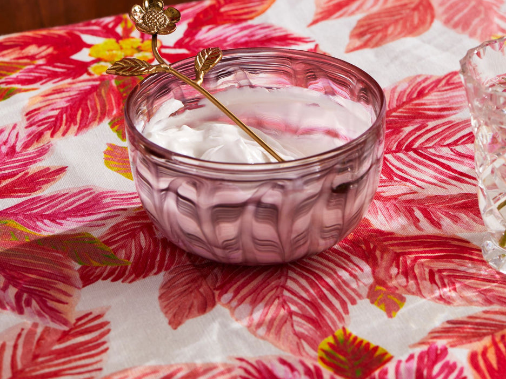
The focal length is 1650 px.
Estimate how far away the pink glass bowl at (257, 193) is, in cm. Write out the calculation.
Edges: (127, 151), (383, 151)
True size ≈ 11.7 cm
Apparent size = 383 - 127 = 256 px
Depth = focal length · true size / apparent size = 1650 · 11.7 / 256 = 75.4 cm
